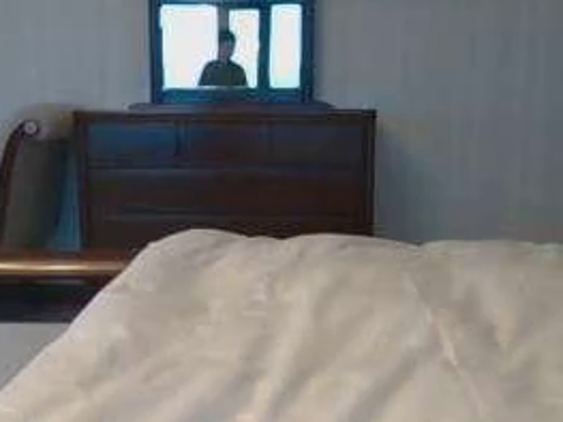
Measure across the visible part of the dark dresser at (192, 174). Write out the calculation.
Physical size ≈ 114.0 cm
Opposite edges: (79, 181), (374, 165)
Size in the image = √((374 − 79)² + (181 − 165)²) = 295 px
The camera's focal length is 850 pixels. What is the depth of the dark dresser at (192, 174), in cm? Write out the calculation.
Depth = focal length × physical size / size in the image = 850 × 114.0 / 295 = 328.5 cm
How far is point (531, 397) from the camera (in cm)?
82.9
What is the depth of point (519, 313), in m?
1.161
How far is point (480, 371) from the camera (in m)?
0.904
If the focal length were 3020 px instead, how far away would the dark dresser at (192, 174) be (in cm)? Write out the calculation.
Depth = focal length × physical size / size in the image = 3020 × 114.0 / 295 = 1167.1 cm
